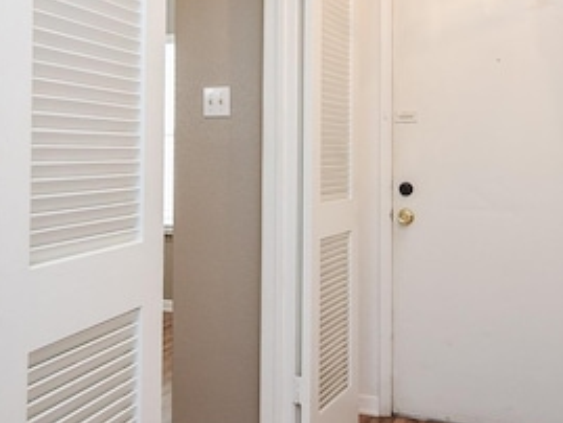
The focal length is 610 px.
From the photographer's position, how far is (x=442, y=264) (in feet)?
8.63

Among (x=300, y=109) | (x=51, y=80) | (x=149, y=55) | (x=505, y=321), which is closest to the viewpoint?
(x=51, y=80)

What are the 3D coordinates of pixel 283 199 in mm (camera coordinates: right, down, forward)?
(9, -48, 2148)

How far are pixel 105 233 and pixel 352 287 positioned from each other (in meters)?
1.51

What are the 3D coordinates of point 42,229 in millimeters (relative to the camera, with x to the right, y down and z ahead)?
(-392, 25, 1024)

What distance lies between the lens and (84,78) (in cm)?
108

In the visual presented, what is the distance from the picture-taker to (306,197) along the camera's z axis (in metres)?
2.16

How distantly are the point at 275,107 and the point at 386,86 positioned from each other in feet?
2.34

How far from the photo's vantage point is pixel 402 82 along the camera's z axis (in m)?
2.63

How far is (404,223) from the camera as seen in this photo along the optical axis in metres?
2.67

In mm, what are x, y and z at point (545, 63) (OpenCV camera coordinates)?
(1064, -600, 2408)

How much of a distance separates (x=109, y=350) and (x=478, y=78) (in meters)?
1.92

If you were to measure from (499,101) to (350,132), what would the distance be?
2.07 feet

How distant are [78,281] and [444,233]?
1857 millimetres

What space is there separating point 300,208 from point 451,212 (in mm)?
782

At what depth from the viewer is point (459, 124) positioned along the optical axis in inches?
101

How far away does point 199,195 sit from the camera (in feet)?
7.84

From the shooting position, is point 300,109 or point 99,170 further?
point 300,109

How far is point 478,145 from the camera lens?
2.53m

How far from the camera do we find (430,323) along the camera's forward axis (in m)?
2.67

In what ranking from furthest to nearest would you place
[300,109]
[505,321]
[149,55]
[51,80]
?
[505,321] → [300,109] → [149,55] → [51,80]

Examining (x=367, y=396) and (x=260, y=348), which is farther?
(x=367, y=396)
